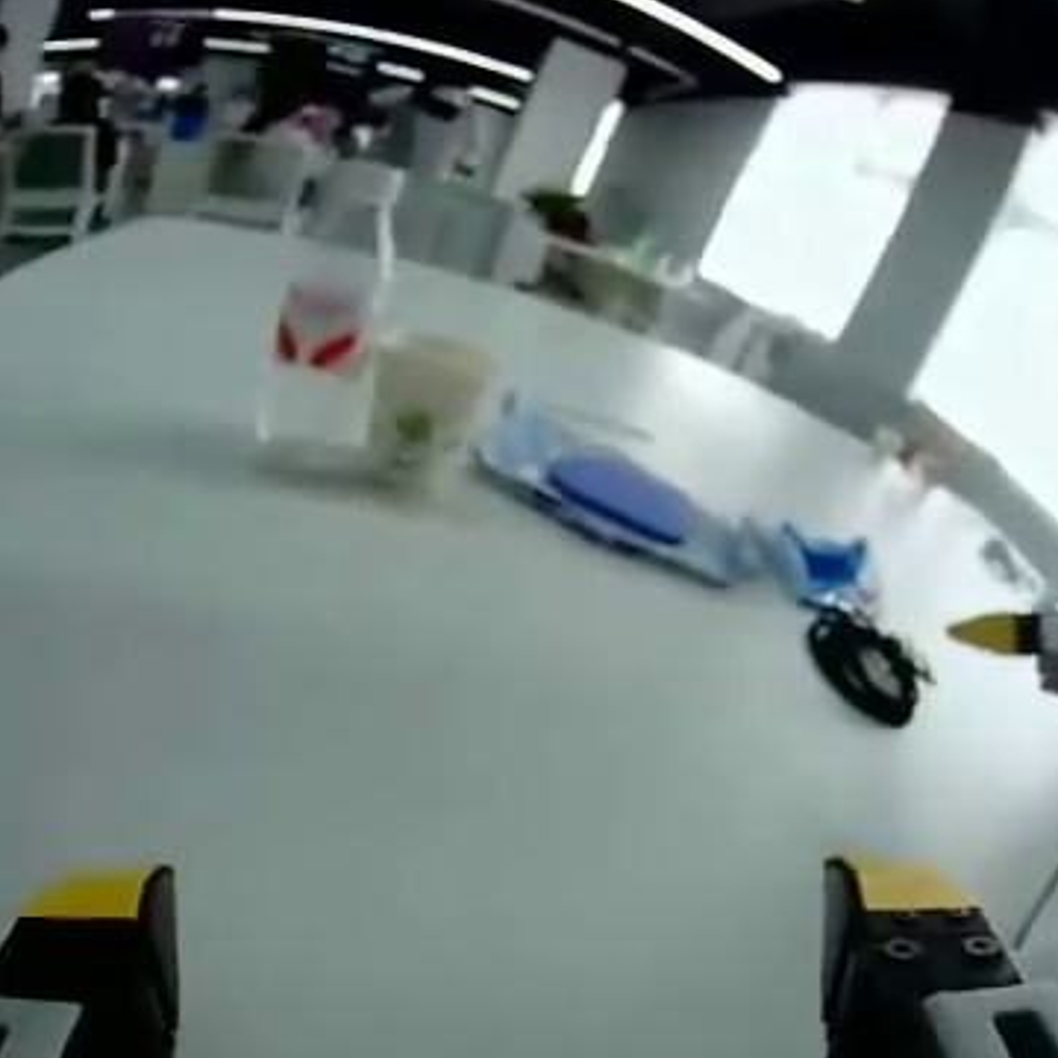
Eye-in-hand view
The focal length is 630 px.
Q1. If the paper cup started tipping sideways toward the blue disc, which side of the paper cup, right or left as the camera sees it, would need a brace?
A1. Right

Q2. To narrow the gap between the blue disc and the paper cup by nudging only the paper cup, which side of the paper cup do you touch, left or right, in the camera's view?
A2. Left

